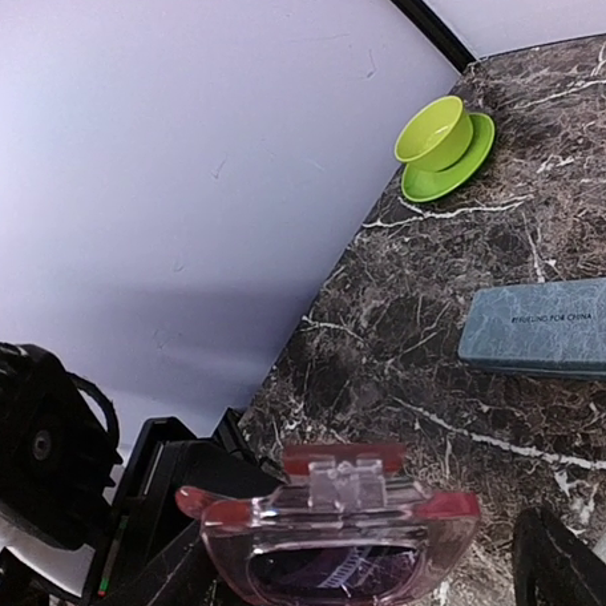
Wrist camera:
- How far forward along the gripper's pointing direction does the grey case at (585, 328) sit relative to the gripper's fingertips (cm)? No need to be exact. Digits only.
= 19
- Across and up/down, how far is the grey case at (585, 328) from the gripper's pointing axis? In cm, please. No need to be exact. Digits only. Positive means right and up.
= (14, -5)
